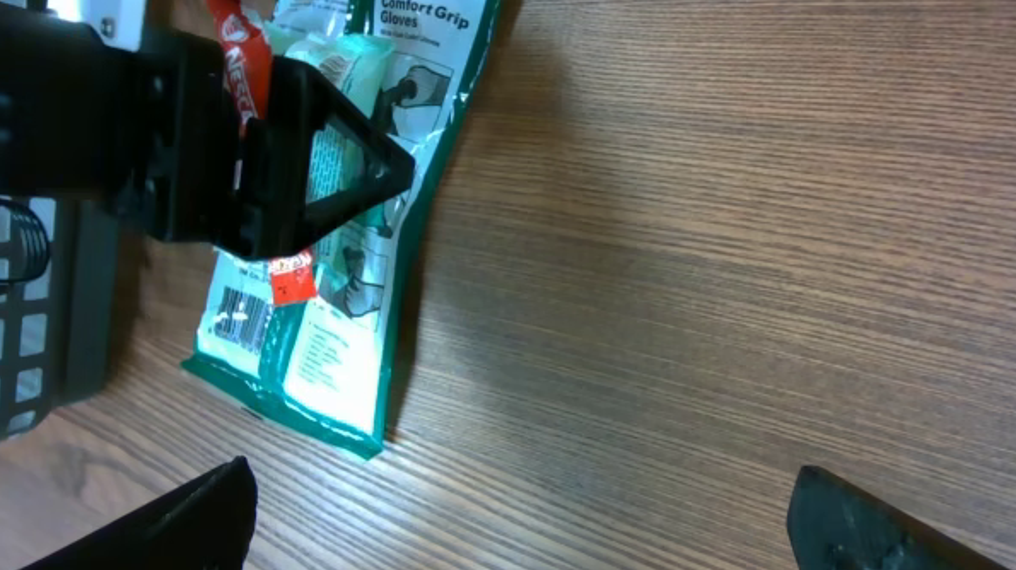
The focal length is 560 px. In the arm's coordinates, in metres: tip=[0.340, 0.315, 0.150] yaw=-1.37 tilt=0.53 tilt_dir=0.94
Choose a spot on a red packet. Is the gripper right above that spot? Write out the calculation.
Red packet: pixel (294, 279)
Where the gripper would land: (657, 354)
Offset right in the picture ≈ -0.163 m
Offset up in the picture ≈ 0.031 m
Picture right, in the arm's axes = (cos(yaw), sin(yaw)) = (cos(-1.37), sin(-1.37)) = (0.199, -0.980)
Picture up, in the arm's axes = (-sin(yaw), cos(yaw)) = (0.980, 0.199)
Move = offset right × picture right + offset up × picture up = -0.163 × (0.199, -0.980) + 0.031 × (0.980, 0.199) = (-0.002, 0.166) m
Target = tip + move = (0.340, 0.315) + (-0.002, 0.166) = (0.338, 0.481) m
Distance to move = √((-0.002)² + 0.166²) = 0.166 m
Lined up (within 0.02 m)? 0.166 ≥ 0.02, so no
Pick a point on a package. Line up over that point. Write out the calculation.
Package: pixel (297, 357)
Where the gripper would land: (657, 354)
Offset right in the picture ≈ -0.191 m
Offset up in the picture ≈ -0.013 m
Picture right, in the arm's axes = (cos(yaw), sin(yaw)) = (cos(-1.37), sin(-1.37)) = (0.199, -0.980)
Picture up, in the arm's axes = (-sin(yaw), cos(yaw)) = (0.980, 0.199)
Move = offset right × picture right + offset up × picture up = -0.191 × (0.199, -0.980) + (-0.013) × (0.980, 0.199) = (-0.051, 0.185) m
Target = tip + move = (0.340, 0.315) + (-0.051, 0.185) = (0.289, 0.500) m
Distance to move = √((-0.051)² + 0.185²) = 0.192 m
Lined up already (within 0.02 m)? 0.192 ≥ 0.02, so no
